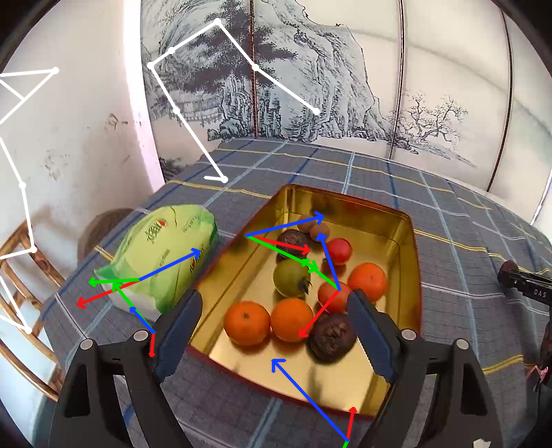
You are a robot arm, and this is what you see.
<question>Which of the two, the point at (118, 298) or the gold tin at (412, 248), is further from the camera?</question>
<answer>The gold tin at (412, 248)</answer>
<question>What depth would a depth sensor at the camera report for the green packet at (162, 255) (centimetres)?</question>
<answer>17.1 cm</answer>
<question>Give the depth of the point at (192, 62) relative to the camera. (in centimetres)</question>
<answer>53.2 cm</answer>
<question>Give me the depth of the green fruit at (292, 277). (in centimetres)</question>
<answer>18.3 cm</answer>
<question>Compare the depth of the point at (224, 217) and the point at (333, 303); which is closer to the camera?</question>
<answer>The point at (333, 303)</answer>
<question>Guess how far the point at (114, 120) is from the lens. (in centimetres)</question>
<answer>60.0 cm</answer>
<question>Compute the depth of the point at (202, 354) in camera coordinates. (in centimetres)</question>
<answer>11.4 cm</answer>
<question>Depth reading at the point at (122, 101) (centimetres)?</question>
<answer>59.4 cm</answer>
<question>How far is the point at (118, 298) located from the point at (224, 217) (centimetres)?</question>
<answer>18.9 cm</answer>
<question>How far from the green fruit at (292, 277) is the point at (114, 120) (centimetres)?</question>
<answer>94.9 cm</answer>
